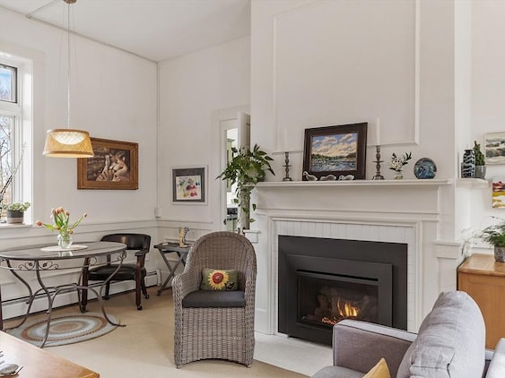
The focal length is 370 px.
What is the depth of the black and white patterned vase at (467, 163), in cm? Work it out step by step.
Edge pixels: (468, 149), (467, 178)
True span: about 22.5 cm
Span in pixels = sqrt((468 - 467)^2 + (178 - 149)^2) = 29 px
Distance = focal length * true span / span in pixels = 370 * 22.5 / 29 = 287.1 cm
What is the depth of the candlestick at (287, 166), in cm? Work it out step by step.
Edge pixels: (287, 151), (287, 181)
True span: about 28.0 cm
Span in pixels = 181 - 151 = 30 px
Distance = focal length * true span / span in pixels = 370 * 28.0 / 30 = 345.3 cm
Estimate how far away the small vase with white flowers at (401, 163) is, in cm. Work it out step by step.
Edge pixels: (395, 153), (395, 179)
True span: about 20.3 cm
Span in pixels = 179 - 153 = 26 px
Distance = focal length * true span / span in pixels = 370 * 20.3 / 26 = 288.9 cm
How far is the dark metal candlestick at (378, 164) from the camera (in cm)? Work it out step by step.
Edge pixels: (378, 144), (378, 180)
True span: about 28.7 cm
Span in pixels = 180 - 144 = 36 px
Distance = focal length * true span / span in pixels = 370 * 28.7 / 36 = 295.0 cm
